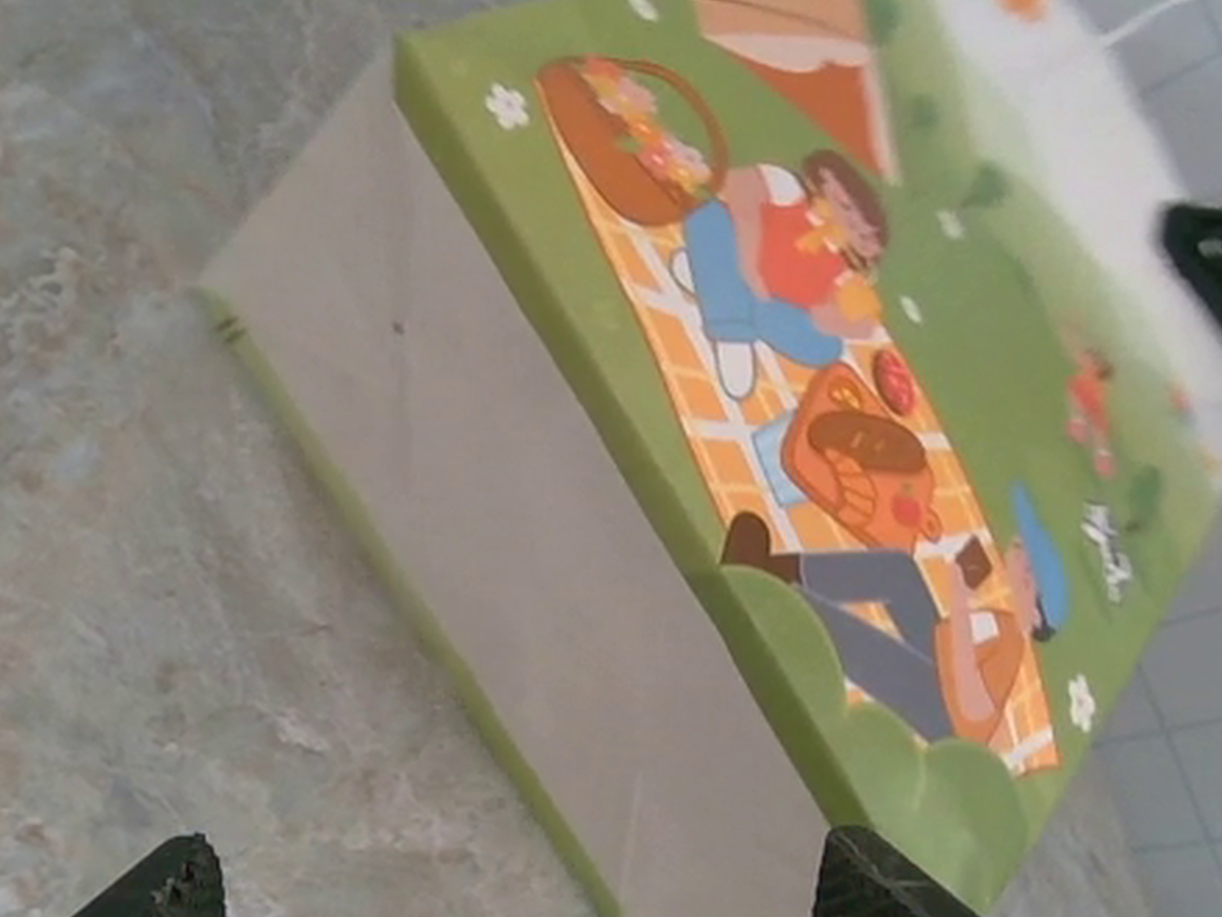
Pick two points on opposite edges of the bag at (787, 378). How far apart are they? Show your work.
True size ≈ 20.1 cm
Edges: (542, 0), (1058, 795)
Apparent size = √((1058 − 542)² + (795 − 0)²) = 948 px
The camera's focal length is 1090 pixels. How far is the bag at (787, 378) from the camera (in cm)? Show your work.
Depth = focal length × true size / apparent size = 1090 × 20.1 / 948 = 23.1 cm
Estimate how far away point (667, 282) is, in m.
0.211
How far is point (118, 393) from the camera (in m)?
0.252
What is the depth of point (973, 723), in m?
0.228
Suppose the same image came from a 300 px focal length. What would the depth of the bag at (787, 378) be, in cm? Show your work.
Depth = focal length × true size / apparent size = 300 × 20.1 / 948 = 6.4 cm
